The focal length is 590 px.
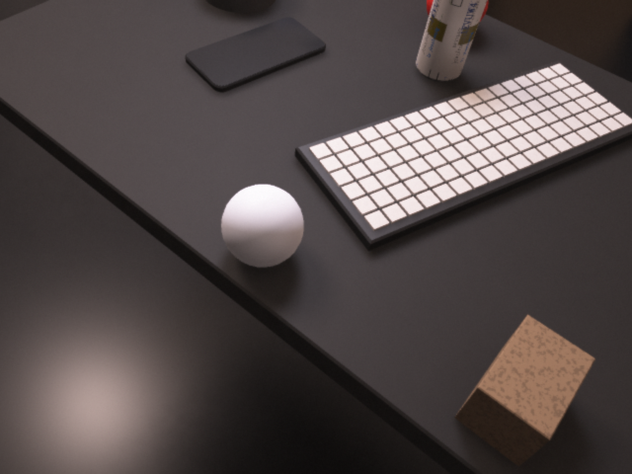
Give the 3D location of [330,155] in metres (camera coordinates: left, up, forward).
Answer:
(-0.013, 0.078, 0.565)

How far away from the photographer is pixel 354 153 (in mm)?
571

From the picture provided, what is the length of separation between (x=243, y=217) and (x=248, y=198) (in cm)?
1.6

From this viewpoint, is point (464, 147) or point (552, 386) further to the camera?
point (464, 147)

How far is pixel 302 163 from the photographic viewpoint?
1.863 feet

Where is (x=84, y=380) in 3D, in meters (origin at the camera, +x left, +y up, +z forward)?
(0.435, -0.270, 1.093)

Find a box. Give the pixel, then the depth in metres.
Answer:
(525,391), 0.391 metres

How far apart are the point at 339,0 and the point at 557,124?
0.324m

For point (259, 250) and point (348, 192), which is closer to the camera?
point (259, 250)

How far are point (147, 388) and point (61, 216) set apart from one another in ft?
1.572

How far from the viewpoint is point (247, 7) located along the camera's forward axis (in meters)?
0.723

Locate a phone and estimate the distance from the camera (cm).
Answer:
(254, 53), 66.4 cm

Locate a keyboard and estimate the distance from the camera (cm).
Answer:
[462,150], 58.6 cm

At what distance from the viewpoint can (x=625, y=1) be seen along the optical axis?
2222mm

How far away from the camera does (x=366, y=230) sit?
0.513 metres

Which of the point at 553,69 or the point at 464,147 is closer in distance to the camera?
the point at 464,147

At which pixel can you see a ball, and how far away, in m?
(262, 225), 0.445 m

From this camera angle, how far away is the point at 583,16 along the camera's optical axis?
2.124m

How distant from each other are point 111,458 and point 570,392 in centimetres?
85.8

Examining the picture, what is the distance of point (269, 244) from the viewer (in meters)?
0.449

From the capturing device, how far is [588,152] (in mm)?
613
